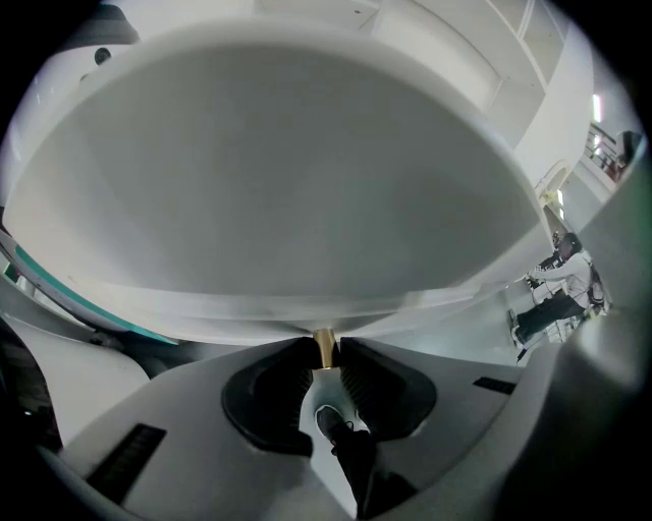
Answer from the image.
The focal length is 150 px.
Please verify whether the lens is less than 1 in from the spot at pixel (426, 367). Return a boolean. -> false
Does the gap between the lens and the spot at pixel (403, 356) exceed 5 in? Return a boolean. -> false
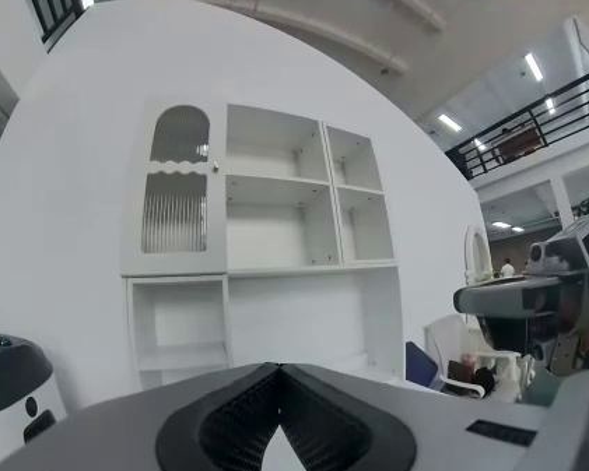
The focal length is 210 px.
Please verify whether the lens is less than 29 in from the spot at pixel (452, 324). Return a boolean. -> false
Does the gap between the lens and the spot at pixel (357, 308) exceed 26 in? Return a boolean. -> true
